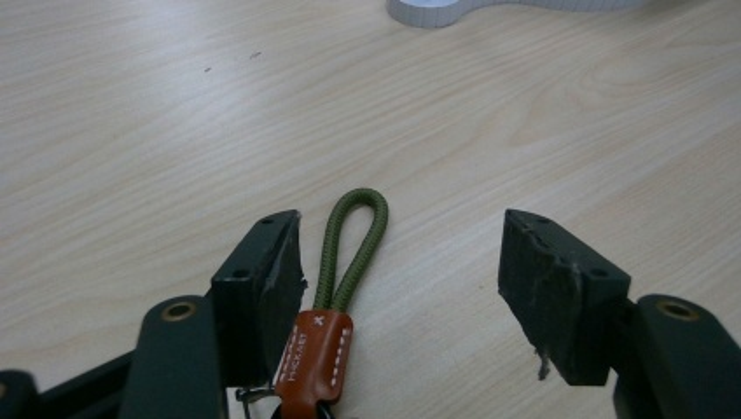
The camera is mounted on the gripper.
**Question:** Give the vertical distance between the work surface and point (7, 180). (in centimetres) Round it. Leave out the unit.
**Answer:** 0

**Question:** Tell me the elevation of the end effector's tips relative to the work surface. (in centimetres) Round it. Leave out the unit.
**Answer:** 6

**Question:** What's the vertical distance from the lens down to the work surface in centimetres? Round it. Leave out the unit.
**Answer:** 16

